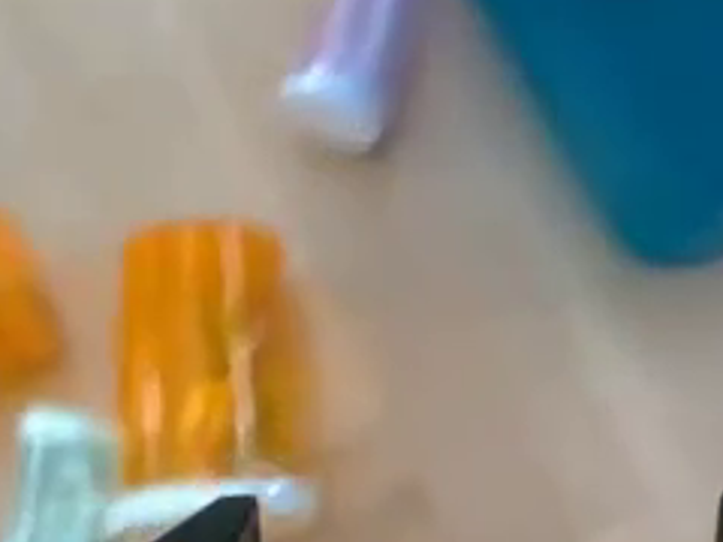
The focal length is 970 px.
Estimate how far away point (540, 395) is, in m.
0.238
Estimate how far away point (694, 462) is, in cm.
23.1
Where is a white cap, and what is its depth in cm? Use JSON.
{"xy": [335, 106], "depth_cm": 24.8}
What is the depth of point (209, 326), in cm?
21.9
